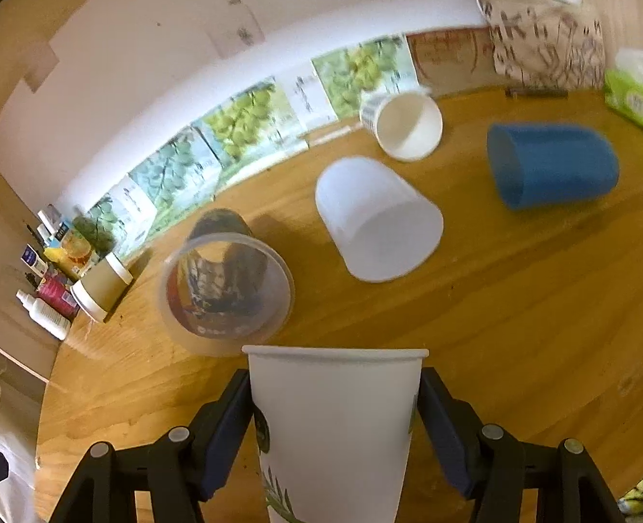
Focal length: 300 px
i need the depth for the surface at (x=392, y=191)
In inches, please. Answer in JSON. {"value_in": 6.8}
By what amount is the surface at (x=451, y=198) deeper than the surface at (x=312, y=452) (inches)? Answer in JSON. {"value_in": 5.9}
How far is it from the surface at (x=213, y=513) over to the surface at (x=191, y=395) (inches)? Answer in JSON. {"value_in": 3.7}
